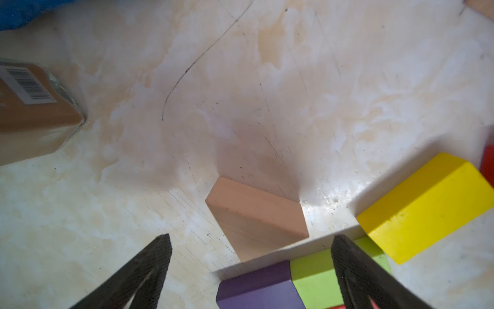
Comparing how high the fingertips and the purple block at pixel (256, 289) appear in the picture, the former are higher.
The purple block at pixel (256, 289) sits 5.2 cm from the gripper's fingertips.
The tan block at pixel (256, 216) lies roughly 1.7 cm from the fingertips.
